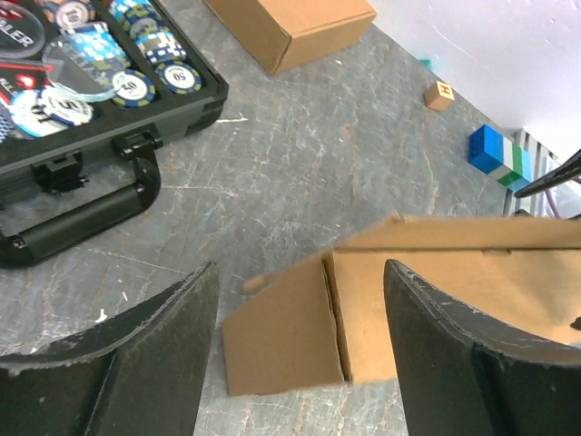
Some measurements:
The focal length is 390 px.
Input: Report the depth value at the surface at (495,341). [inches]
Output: 2.9 in
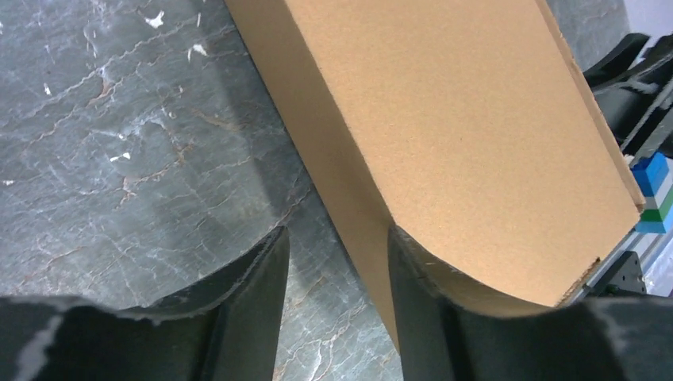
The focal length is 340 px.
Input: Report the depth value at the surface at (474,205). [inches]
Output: 7.1 in
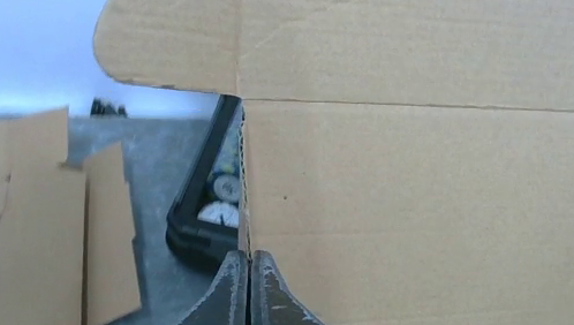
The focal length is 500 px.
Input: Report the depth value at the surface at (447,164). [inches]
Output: 8.6 in
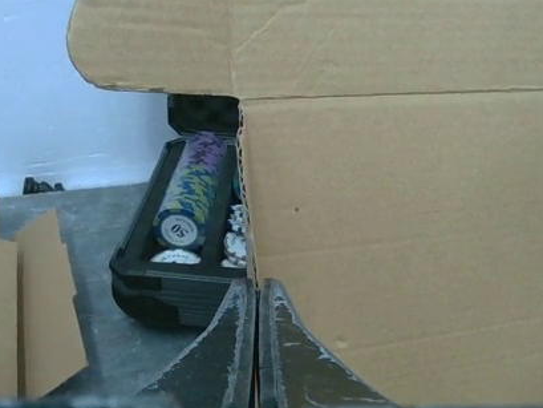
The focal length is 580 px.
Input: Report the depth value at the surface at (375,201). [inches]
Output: 7.8 in
